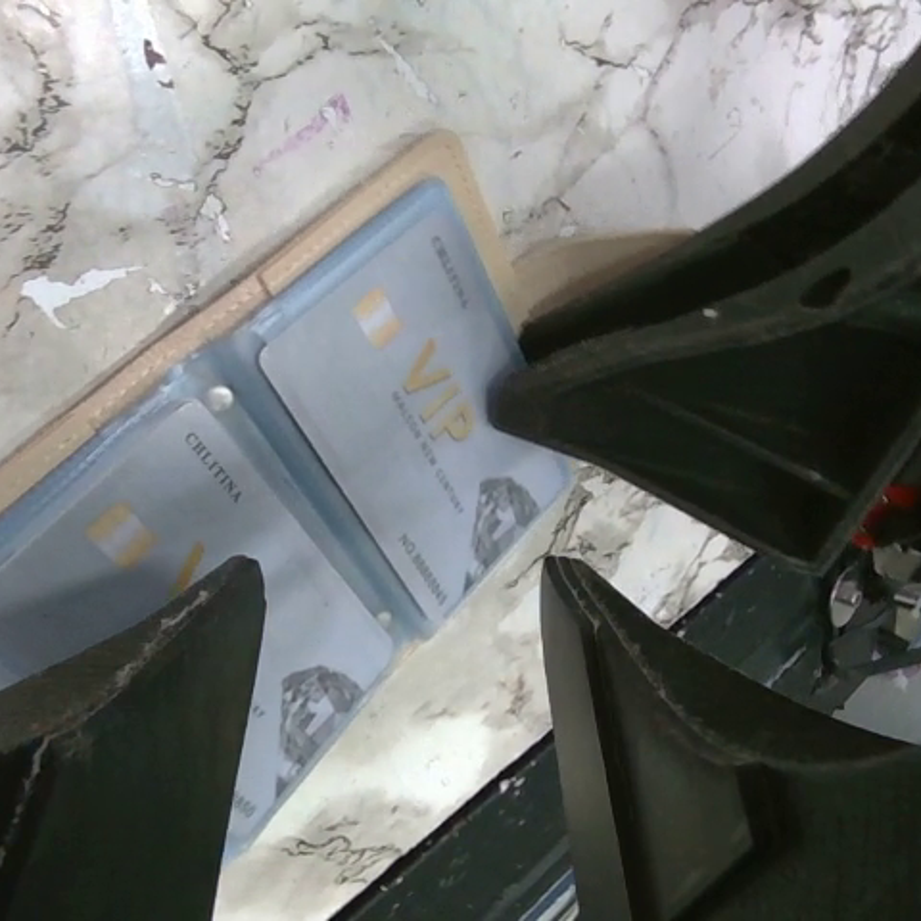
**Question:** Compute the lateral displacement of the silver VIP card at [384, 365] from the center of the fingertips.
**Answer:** 0.006 m to the left

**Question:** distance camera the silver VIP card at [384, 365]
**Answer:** 0.189 m

